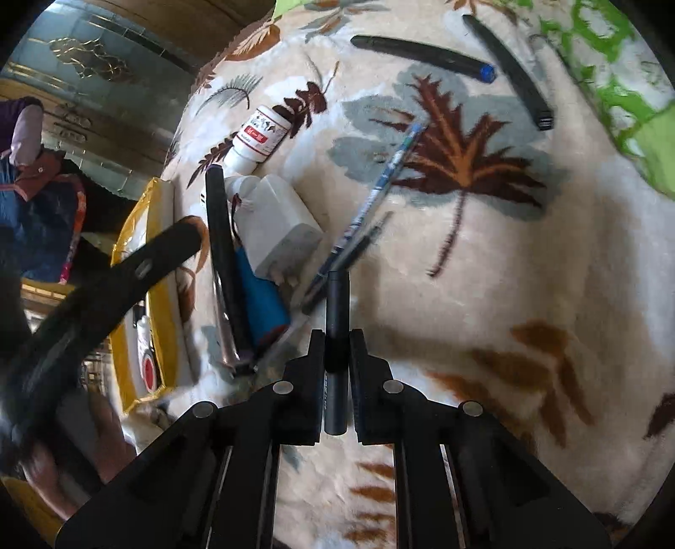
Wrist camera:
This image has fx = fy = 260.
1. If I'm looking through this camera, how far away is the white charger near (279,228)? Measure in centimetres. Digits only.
14.2
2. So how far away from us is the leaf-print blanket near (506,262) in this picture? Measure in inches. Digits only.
3.8
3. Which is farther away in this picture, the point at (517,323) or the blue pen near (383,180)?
blue pen near (383,180)
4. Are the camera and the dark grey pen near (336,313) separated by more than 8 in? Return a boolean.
false
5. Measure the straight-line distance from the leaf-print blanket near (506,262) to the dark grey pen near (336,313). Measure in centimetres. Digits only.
8.2
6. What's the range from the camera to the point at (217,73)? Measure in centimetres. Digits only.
36.9
